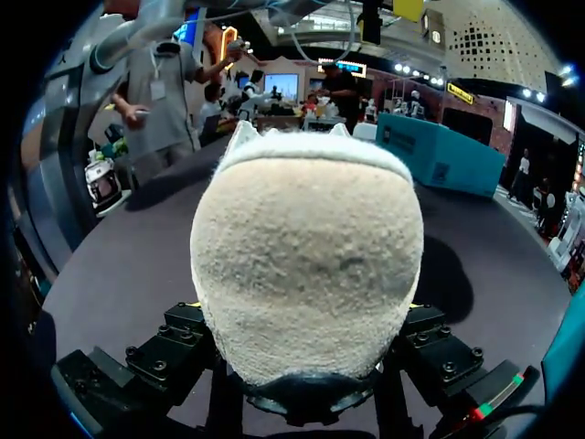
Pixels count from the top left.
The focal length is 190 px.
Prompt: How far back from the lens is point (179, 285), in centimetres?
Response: It's 13.8 cm away.

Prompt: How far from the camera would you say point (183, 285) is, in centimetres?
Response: Maybe 13.8 cm.

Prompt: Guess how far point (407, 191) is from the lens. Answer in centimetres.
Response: Roughly 5.2 cm from the viewpoint.

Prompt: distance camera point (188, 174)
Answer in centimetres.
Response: The depth is 36.5 cm.

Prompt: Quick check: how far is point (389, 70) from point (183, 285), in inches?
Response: Just about 260.9 in.

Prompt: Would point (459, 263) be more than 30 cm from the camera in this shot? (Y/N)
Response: N

